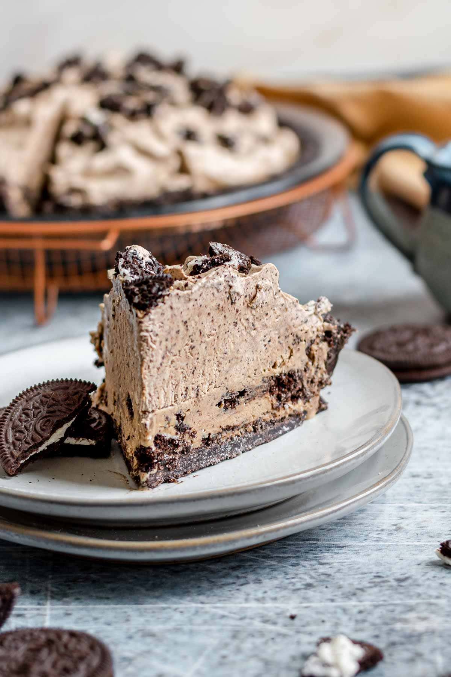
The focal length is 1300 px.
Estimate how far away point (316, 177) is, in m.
0.728
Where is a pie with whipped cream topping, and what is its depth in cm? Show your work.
Pixel: (208, 360)
Edges: (98, 390), (350, 325)
Span in the image = sqrt((350 - 98)^2 + (390 - 325)^2) = 260 px
Real span: about 9.4 cm
Depth = focal length * real span / span in the image = 1300 * 9.4 / 260 = 47.0 cm
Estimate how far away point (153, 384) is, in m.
0.453
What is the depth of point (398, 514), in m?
0.484
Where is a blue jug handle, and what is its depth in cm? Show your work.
Pixel: (375, 201)
Edges: (387, 239), (400, 135)
Span in the image = sqrt((400 - 387)^2 + (239 - 135)^2) = 105 px
Real span: about 5.5 cm
Depth = focal length * real span / span in the image = 1300 * 5.5 / 105 = 68.1 cm
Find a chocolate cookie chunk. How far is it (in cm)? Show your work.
Pixel: (89, 436)
Edges: (60, 456), (111, 418)
Span in the image = sqrt((111 - 60)^2 + (456 - 418)^2) = 64 px
Real span: about 2.3 cm
Depth = focal length * real span / span in the image = 1300 * 2.3 / 64 = 46.7 cm
